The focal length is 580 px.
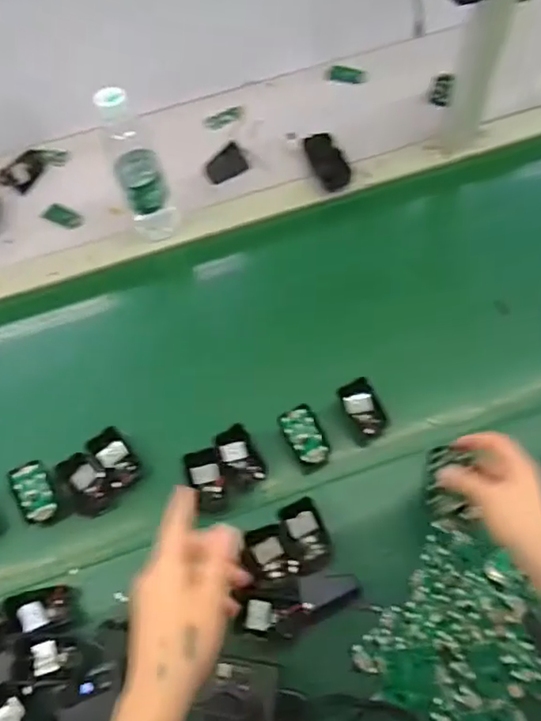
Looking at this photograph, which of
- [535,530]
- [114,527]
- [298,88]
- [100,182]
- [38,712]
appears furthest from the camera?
[298,88]

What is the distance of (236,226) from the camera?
861 millimetres

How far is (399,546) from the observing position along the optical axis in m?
0.642

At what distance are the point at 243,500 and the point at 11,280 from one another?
0.477 metres

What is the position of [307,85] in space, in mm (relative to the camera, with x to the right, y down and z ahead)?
(64, -479, 1009)

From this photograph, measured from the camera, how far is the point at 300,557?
0.640m

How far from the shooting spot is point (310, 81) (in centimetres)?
101.1

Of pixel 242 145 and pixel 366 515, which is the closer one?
pixel 366 515

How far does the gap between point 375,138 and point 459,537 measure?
60.1 centimetres

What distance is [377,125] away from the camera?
35.84 inches

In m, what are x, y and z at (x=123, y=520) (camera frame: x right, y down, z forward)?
(-0.175, 0.191, 0.692)

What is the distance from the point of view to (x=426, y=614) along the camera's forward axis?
61.4 centimetres

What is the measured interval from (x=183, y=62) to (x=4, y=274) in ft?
1.685

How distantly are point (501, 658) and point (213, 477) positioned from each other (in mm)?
356

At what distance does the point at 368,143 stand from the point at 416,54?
0.182 metres

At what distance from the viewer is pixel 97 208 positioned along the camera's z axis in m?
0.891

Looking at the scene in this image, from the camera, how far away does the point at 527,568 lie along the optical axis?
49.9 cm

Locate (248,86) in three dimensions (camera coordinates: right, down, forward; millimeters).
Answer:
(-39, -491, 1037)

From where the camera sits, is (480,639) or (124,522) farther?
(124,522)

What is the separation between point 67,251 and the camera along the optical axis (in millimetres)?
867

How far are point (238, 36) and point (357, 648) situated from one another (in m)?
0.983

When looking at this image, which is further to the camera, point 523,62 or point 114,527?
point 523,62

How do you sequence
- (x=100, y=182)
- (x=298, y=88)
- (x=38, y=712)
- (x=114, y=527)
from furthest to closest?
1. (x=298, y=88)
2. (x=100, y=182)
3. (x=114, y=527)
4. (x=38, y=712)
